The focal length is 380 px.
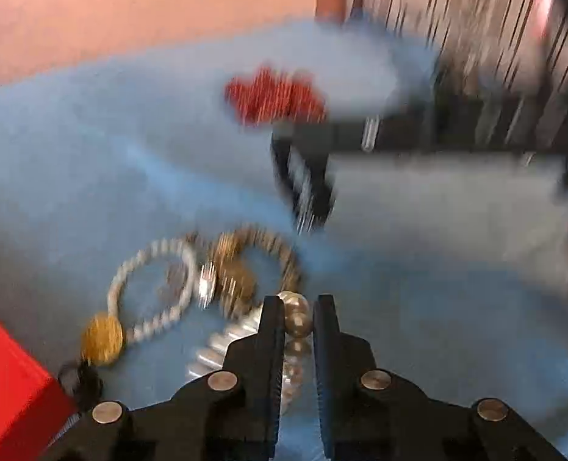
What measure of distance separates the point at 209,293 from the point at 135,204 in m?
0.093

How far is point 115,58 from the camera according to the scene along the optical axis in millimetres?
437

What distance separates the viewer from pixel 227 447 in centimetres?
7.0

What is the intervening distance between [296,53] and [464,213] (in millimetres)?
354

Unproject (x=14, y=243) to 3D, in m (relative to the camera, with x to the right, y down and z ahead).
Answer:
(-0.179, 0.011, 0.202)

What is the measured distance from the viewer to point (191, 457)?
5.9 centimetres

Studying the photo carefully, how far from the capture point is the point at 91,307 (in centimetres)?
18.5

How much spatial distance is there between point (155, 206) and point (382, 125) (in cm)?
18.0

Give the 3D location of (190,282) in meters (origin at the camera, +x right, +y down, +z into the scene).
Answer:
(-0.053, 0.030, 0.206)

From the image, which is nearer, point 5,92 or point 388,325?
point 388,325

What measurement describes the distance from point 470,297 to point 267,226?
0.466ft

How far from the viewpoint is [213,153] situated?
11.74 inches

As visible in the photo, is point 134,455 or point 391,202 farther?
point 391,202

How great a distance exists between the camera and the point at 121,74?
0.399m

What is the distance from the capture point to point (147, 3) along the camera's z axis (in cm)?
45.9

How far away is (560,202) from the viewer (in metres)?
0.316

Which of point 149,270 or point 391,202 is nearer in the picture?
point 149,270
